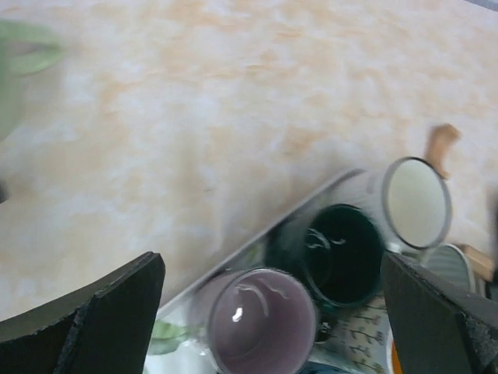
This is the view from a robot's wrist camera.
do the fingertips overshoot the mug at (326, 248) when the gripper goes 30 centimetres forward? Reply YES or NO.
YES
Which side should the gripper move toward to decrease its distance from the mug?
right
